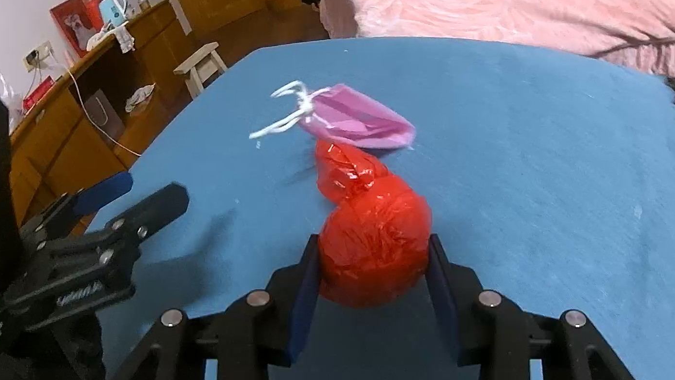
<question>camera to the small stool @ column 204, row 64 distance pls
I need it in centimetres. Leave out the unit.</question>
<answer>149.1</answer>
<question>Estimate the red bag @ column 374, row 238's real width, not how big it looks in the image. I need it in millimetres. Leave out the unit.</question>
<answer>43</answer>
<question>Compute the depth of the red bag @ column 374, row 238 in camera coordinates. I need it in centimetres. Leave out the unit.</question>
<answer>10.4</answer>
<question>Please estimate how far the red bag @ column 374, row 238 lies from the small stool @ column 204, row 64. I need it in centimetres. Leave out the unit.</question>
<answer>184.6</answer>
